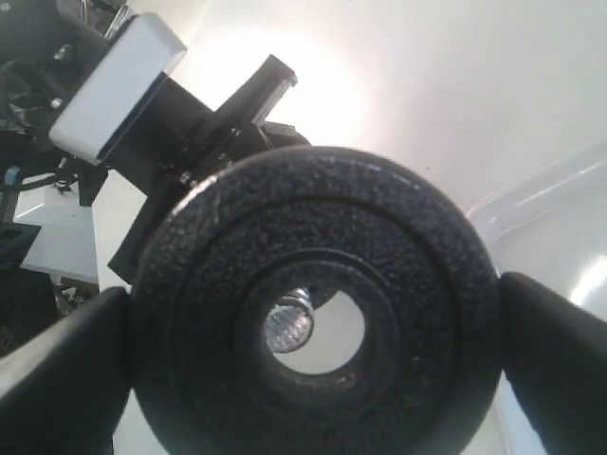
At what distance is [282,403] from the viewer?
3.85 inches

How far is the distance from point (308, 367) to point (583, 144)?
0.759 feet

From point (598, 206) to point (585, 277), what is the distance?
0.125 feet

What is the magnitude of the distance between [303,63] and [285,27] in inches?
4.31

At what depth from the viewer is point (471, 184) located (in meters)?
0.299

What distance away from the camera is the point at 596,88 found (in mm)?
269

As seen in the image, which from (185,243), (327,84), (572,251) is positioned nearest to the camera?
(185,243)

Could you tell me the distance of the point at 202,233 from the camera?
95 mm

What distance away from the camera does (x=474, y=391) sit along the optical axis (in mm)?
98

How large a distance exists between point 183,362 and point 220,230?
0.093 feet

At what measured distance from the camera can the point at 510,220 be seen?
0.269 m

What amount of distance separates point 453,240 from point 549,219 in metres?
0.189

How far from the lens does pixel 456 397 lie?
98mm

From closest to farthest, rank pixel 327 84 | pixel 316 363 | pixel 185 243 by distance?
pixel 185 243
pixel 316 363
pixel 327 84

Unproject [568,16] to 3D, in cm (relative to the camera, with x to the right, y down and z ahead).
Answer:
(17.2, -12.2, 30.4)

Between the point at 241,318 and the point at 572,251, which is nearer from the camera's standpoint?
the point at 241,318

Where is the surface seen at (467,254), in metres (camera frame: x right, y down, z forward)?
(0.034, 0.010, 0.097)

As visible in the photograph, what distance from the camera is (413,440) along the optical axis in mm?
98

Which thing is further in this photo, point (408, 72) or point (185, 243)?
point (408, 72)

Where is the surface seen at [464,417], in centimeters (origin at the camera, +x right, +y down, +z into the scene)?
(3.4, 4.4, 9.8)

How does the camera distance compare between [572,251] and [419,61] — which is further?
[419,61]

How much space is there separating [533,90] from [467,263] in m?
0.246

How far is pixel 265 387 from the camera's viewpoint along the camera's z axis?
98 mm
